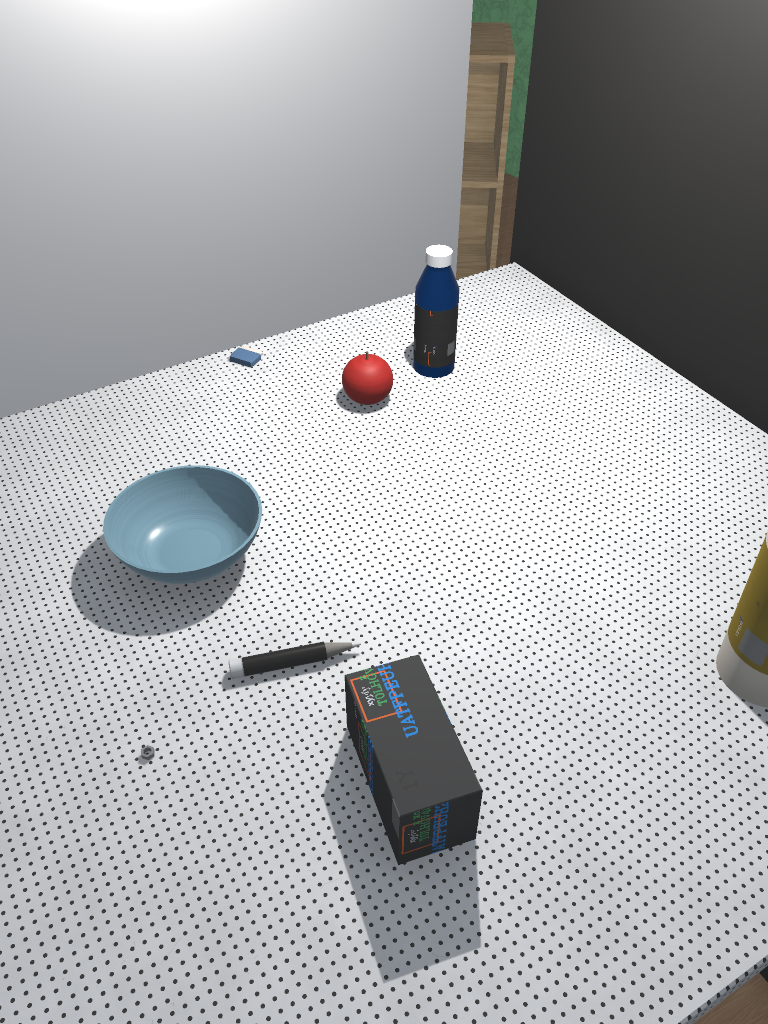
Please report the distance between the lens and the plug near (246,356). 112 cm
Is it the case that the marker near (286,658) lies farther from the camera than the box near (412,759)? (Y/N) Y
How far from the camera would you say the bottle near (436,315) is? 104 cm
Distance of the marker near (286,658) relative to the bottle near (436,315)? 47 cm
